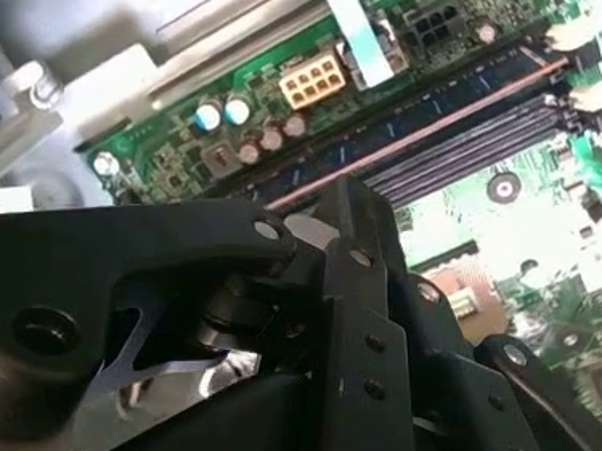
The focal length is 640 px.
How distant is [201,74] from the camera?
21.6cm

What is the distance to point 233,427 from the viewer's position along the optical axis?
7.6 cm

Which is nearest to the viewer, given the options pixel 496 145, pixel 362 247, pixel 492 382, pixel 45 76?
pixel 492 382

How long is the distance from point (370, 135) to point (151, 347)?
11.0 centimetres

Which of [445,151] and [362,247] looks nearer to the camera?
[362,247]

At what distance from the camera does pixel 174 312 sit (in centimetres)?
10.4

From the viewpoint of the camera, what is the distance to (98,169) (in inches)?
8.82

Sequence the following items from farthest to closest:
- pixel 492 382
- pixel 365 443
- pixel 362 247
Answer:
pixel 362 247 → pixel 492 382 → pixel 365 443

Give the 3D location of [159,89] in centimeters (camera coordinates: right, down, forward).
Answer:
(-4.8, -4.7, 22.0)

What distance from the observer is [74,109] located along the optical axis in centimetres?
22.3

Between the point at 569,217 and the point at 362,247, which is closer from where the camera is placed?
the point at 362,247

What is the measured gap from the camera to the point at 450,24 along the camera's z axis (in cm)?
18.4

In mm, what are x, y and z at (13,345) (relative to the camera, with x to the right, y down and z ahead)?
(-29, 12, 66)

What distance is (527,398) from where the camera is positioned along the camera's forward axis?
0.105 metres

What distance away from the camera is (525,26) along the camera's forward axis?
0.195 meters

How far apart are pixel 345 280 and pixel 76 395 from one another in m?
0.054

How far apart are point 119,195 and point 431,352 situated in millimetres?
156

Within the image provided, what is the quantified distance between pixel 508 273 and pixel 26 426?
0.201 metres

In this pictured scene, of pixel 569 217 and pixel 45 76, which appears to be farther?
pixel 569 217

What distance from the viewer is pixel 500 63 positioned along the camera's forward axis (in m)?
0.187

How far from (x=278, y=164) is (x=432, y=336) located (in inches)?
4.44

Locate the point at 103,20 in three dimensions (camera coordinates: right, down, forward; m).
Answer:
(-0.066, -0.069, 0.216)

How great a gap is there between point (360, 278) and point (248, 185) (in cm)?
10.5
